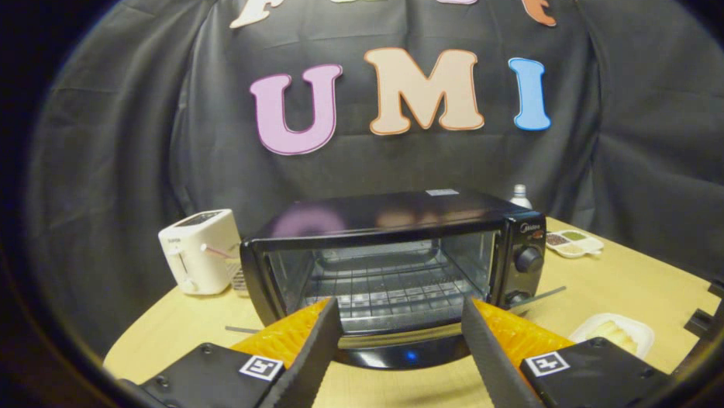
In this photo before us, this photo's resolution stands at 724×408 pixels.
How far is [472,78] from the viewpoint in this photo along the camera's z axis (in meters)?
0.633

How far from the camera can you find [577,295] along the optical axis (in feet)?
0.966

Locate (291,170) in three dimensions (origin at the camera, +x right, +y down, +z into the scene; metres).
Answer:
(-0.210, -0.113, 0.729)

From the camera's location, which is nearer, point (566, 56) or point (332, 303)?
point (332, 303)

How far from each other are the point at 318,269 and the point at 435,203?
245 millimetres

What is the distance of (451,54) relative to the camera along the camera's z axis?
2.013ft

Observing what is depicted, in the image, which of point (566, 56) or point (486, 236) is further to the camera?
point (566, 56)

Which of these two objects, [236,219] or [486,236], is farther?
[236,219]

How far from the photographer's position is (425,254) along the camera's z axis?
454mm

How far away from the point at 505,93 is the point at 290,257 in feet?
2.615

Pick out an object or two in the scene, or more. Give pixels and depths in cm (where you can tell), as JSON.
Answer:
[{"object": "black toaster oven", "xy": [399, 271], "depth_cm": 41.8}, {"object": "white toaster", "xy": [200, 251], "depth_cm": 40.4}, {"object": "white plate", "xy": [611, 337]}]

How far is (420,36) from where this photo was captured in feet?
1.992

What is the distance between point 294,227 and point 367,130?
0.516 meters

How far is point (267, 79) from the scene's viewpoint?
668 mm

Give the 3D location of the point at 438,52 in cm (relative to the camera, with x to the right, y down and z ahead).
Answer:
(21.0, -53.4, 61.8)

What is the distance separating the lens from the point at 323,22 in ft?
2.008

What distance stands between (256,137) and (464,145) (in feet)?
2.086

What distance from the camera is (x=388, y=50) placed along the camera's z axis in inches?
24.37
